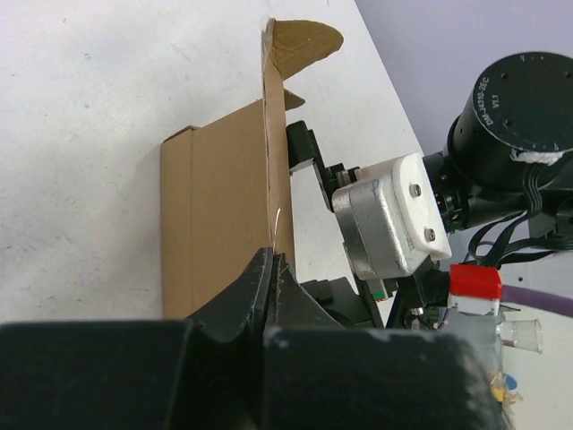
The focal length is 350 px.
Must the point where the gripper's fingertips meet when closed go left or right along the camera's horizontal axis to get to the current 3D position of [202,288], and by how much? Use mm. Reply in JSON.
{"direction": "left", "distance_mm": 51}

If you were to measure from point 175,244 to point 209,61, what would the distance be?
190 millimetres

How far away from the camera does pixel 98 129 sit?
0.850ft

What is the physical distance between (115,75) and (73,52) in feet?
0.10

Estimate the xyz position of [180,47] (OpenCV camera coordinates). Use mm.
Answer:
(-96, -157, 321)

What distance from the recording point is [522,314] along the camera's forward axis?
98.6 cm

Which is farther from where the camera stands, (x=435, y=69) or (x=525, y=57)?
(x=435, y=69)

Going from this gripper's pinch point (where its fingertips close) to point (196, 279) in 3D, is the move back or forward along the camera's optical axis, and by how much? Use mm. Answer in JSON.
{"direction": "forward", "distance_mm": 98}

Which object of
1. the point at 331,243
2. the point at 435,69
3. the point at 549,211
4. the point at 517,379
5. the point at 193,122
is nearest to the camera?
the point at 549,211

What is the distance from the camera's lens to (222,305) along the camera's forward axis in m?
0.09

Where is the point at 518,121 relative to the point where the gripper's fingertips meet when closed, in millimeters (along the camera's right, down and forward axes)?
(114, -63, 13)

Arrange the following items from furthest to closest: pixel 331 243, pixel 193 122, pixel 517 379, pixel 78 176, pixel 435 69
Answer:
pixel 517 379, pixel 435 69, pixel 331 243, pixel 193 122, pixel 78 176

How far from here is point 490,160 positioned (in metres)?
0.18

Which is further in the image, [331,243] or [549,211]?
[331,243]

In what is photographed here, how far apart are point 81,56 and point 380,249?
25.8 centimetres

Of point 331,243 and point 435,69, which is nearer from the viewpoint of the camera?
point 331,243

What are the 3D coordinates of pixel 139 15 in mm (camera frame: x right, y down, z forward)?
(-123, -172, 294)

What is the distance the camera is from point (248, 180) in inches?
8.55

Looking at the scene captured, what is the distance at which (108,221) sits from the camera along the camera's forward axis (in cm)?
25.6

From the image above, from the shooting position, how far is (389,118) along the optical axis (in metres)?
0.63

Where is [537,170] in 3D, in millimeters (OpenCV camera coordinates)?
(127, -24, 175)

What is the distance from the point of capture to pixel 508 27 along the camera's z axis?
570 mm

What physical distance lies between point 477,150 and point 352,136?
1.161 feet

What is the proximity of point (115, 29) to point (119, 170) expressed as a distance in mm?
116

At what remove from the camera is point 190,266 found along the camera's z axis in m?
0.25

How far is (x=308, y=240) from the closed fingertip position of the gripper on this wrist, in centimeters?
27.1

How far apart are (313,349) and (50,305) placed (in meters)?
0.25
